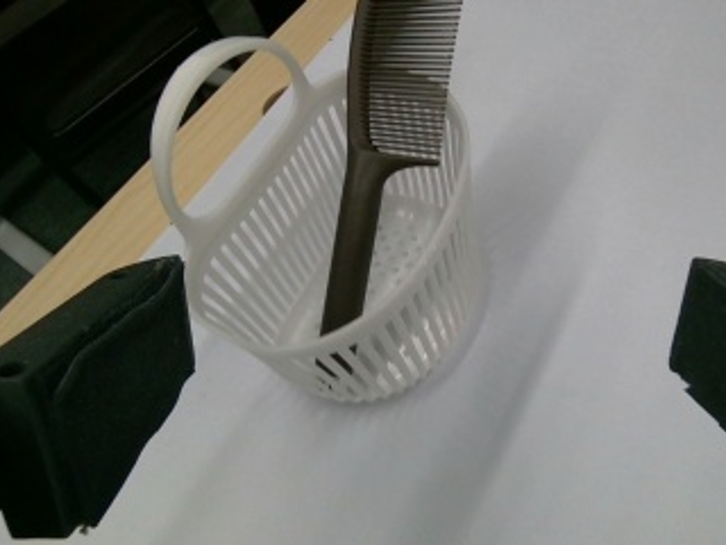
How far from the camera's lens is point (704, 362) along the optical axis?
0.080m

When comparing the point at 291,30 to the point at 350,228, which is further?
the point at 291,30

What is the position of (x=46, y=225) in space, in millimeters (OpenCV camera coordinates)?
(-874, -129, 1411)

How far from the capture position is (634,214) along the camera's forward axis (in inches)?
10.19

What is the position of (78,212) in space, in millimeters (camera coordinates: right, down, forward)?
(-790, -167, 1412)

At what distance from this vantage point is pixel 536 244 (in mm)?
265

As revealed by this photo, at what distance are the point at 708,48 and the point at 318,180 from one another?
0.279 metres

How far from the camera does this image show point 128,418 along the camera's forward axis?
7.6 cm

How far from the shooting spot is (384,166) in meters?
0.212

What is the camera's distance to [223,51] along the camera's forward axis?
178 millimetres

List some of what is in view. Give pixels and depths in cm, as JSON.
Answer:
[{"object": "basket", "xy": [370, 330], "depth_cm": 17.1}]

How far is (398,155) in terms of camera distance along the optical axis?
0.211m

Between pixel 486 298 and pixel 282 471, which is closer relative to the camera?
pixel 282 471

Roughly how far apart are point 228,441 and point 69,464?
0.197 m

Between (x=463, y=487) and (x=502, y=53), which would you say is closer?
(x=463, y=487)

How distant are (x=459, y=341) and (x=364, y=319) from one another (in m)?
0.096

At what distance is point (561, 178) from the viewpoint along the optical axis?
0.284 metres

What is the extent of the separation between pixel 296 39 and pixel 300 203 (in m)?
0.272
